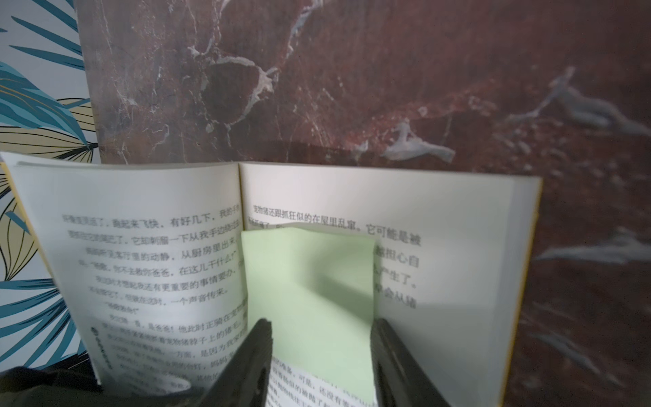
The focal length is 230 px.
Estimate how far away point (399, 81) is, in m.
0.087
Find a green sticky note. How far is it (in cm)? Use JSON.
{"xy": [308, 270], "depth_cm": 11.0}
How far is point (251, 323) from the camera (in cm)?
14.1
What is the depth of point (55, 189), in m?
0.106
